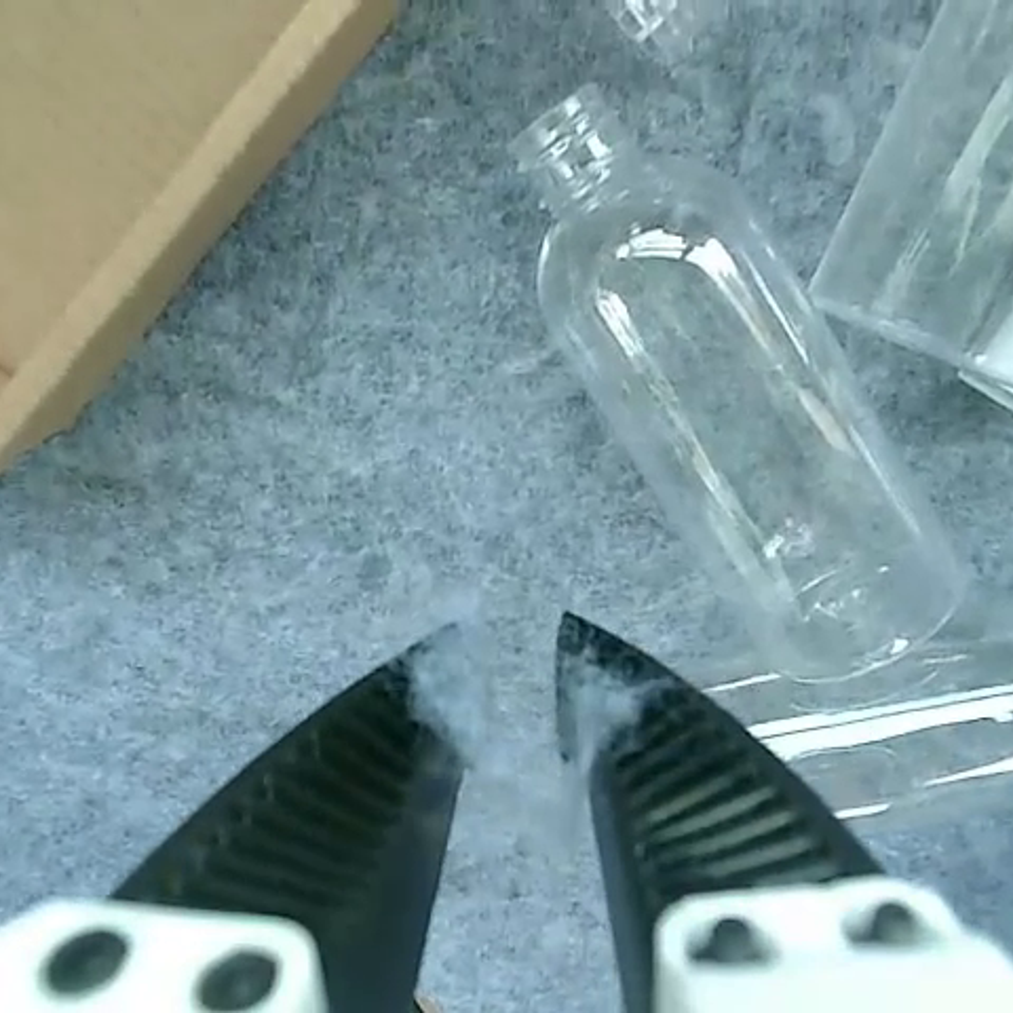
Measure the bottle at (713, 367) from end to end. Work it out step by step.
Physical size ≈ 13.7 cm
Edges: (552, 111), (895, 657)
Size in pixels = √((895 - 552)² + (657 - 111)²) = 645 px
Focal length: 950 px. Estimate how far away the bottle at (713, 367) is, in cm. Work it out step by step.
Distance = focal length × physical size / size in pixels = 950 × 13.7 / 645 = 20.2 cm
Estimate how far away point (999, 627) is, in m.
0.210
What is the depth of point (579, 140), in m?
0.178
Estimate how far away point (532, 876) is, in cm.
23.4
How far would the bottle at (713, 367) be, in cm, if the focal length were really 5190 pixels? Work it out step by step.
Distance = focal length × physical size / size in pixels = 5190 × 13.7 / 645 = 110.2 cm
